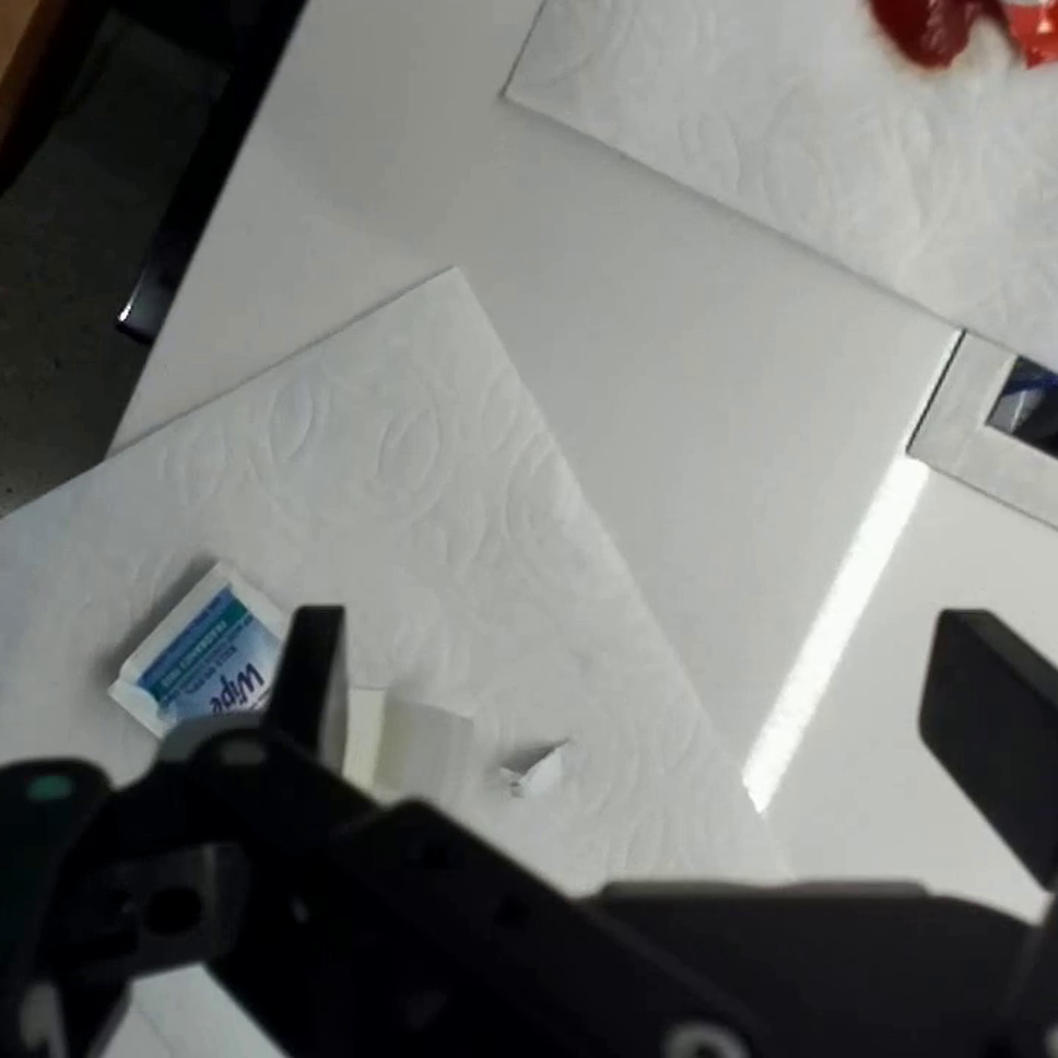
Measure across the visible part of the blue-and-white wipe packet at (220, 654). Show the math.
Real span ≈ 4.8 cm
Endpoints: (151, 730), (269, 601)
Span in pixels = √((269 − 151)² + (730 − 601)²) = 175 px
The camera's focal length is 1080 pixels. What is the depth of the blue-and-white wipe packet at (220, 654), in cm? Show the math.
Depth = focal length × real span ÷ span in pixels = 1080 × 4.8 ÷ 175 = 29.6 cm
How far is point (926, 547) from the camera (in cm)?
31.3
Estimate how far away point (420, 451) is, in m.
0.298
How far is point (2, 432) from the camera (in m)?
1.211
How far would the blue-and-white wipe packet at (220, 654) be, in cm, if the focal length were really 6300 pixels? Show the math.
Depth = focal length × real span ÷ span in pixels = 6300 × 4.8 ÷ 175 = 172.8 cm
